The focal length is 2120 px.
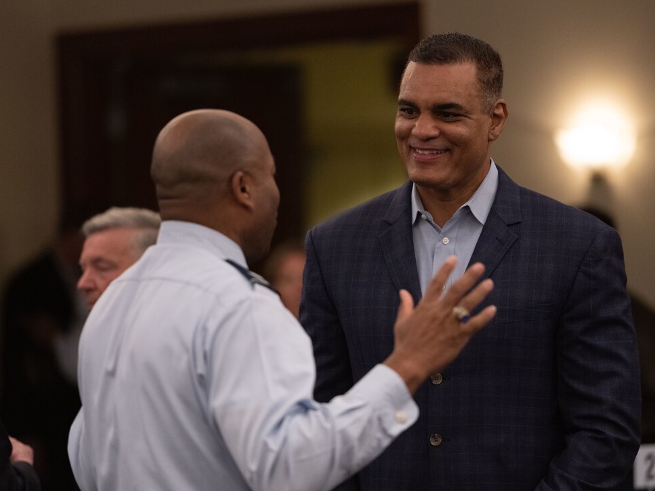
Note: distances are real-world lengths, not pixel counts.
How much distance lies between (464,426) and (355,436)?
116 cm

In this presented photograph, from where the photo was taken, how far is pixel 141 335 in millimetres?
3354

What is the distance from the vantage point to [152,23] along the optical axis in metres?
11.0

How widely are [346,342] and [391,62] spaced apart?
11030mm

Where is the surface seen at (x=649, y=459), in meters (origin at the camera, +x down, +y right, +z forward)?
(0.63, 0.94, 6.22)

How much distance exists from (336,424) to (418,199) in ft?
5.30

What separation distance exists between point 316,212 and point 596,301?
17.0 meters

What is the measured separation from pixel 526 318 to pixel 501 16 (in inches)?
231

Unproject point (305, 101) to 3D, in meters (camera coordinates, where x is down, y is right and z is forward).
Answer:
(-1.28, -0.20, 18.87)

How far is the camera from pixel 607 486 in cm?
427

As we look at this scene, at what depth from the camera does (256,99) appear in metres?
12.3

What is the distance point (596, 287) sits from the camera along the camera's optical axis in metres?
4.29

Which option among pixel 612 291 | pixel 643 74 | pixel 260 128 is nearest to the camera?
pixel 612 291

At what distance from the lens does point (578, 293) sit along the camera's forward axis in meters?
4.30

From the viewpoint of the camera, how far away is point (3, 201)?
10705 millimetres

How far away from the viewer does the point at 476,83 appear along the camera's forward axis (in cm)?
454

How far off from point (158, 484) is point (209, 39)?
759 centimetres

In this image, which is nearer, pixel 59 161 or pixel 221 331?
pixel 221 331

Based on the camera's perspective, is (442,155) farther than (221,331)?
Yes

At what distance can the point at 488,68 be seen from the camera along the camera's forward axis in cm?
461

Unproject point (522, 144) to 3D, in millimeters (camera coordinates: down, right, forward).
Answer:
(-475, 921, 10011)

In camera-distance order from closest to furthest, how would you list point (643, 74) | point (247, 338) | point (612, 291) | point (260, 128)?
point (247, 338), point (612, 291), point (643, 74), point (260, 128)

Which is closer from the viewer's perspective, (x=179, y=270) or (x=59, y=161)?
(x=179, y=270)
